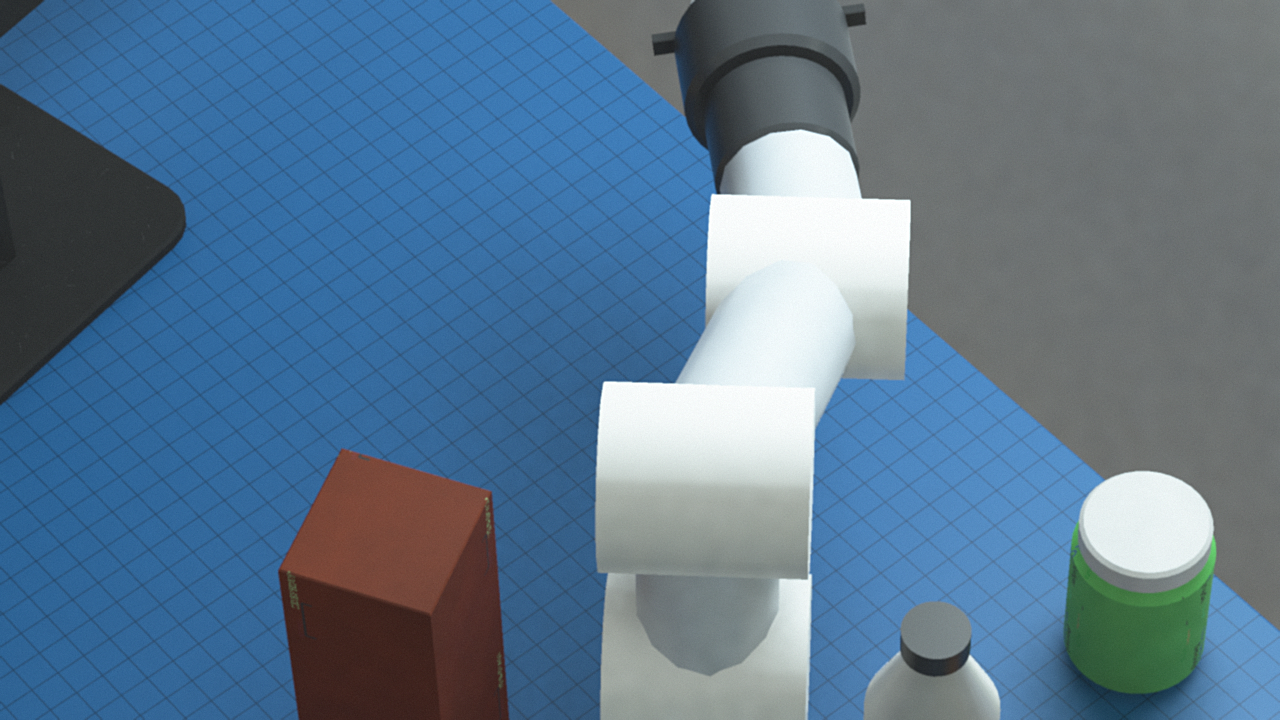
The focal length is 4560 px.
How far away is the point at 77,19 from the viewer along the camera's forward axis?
2.413 m

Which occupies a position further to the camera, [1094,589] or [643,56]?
[643,56]

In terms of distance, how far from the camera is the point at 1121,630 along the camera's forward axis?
82.07 inches

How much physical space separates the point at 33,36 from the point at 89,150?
0.098m

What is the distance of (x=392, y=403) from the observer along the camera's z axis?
2.246 meters

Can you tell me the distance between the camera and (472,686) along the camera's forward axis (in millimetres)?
2025

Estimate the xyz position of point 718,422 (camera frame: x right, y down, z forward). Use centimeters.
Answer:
(3.2, 2.6, 187.0)

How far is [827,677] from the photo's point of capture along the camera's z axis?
2.138 metres

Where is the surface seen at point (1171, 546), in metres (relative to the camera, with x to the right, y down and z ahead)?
(0.241, 0.084, 2.063)

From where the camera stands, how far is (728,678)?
1.938 m

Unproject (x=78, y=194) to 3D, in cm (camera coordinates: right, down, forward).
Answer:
(-28.6, -8.4, 232.3)

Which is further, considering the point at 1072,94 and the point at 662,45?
the point at 1072,94

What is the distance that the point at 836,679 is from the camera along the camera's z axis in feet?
7.010

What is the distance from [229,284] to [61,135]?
131 millimetres

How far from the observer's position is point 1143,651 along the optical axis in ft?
6.871

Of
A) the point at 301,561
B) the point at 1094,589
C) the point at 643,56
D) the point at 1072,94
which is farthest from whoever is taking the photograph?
the point at 643,56

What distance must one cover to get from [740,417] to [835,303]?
0.395 ft

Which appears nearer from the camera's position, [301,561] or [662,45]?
[301,561]

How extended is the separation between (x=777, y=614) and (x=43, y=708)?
1.287 ft

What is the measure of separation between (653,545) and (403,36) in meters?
0.597

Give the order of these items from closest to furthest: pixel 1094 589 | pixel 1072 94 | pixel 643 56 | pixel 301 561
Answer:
pixel 301 561 < pixel 1094 589 < pixel 1072 94 < pixel 643 56

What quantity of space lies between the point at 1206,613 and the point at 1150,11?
597 mm

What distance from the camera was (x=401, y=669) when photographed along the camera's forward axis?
6.459 ft
